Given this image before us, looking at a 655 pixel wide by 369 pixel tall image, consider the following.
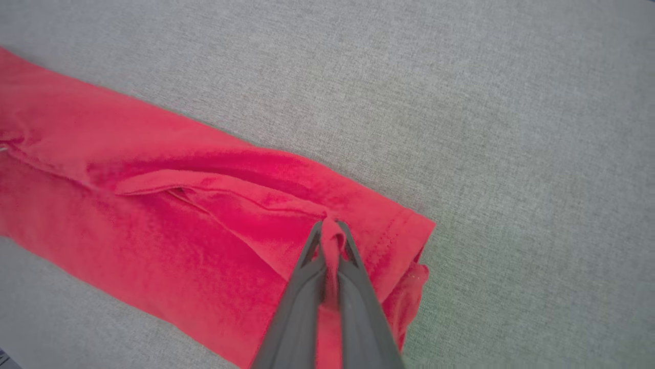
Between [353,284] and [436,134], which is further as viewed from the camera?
[436,134]

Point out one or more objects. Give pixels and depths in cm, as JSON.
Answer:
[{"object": "hem", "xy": [389, 241], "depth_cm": 12.9}]

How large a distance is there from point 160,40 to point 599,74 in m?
0.338

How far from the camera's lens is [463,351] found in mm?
138

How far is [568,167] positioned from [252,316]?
0.215m

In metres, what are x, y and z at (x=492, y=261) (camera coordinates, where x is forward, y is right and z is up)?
(0.145, 0.096, -0.045)

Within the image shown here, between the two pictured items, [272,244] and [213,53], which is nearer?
[272,244]

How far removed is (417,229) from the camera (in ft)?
0.431

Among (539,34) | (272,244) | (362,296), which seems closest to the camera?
(362,296)

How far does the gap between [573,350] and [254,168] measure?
0.211 m

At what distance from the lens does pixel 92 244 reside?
0.520ft

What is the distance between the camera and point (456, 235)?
0.492 feet

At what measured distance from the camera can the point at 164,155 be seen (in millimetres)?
158

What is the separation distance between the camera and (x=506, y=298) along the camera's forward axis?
141mm

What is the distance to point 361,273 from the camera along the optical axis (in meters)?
0.072

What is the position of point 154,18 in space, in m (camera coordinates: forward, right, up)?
(0.212, -0.150, 0.144)

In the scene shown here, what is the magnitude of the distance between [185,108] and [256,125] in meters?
0.059

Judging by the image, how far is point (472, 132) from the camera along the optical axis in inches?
6.48
